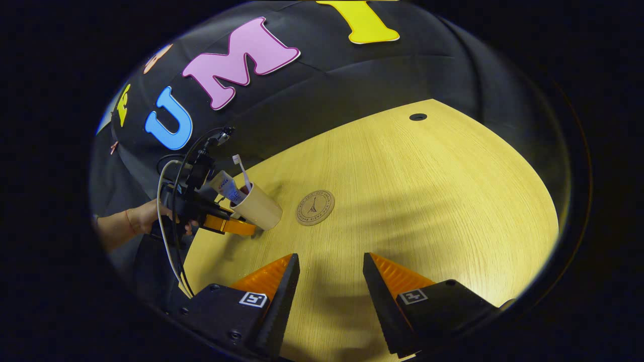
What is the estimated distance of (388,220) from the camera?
217 millimetres

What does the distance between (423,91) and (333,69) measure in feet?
1.057

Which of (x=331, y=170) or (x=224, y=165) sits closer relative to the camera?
(x=331, y=170)

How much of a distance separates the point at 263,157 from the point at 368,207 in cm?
54.2

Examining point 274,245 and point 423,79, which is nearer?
point 274,245

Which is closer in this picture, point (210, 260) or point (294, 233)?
point (294, 233)

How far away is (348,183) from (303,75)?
387 mm

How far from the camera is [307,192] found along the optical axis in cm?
36.7

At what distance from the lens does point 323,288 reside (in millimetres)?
184

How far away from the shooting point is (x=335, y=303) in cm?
15.8

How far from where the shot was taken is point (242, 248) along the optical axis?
1.092ft

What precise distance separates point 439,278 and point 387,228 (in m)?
0.113

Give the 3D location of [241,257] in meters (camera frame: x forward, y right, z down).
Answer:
(0.310, -0.192, 0.189)

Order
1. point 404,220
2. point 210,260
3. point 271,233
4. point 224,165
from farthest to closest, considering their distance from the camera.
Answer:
point 224,165 > point 210,260 > point 271,233 > point 404,220

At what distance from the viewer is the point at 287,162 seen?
0.543 metres

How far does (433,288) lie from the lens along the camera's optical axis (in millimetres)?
61

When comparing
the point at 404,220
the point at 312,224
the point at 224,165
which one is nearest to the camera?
the point at 404,220

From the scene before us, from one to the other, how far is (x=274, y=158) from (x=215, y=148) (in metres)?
0.281

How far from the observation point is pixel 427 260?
0.146 meters

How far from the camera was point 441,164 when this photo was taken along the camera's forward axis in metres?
0.229

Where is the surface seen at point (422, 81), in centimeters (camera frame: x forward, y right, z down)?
(35.7, 34.0, -40.5)

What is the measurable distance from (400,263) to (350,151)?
320 mm

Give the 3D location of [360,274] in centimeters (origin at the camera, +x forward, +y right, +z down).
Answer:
(17.7, 4.9, 13.1)
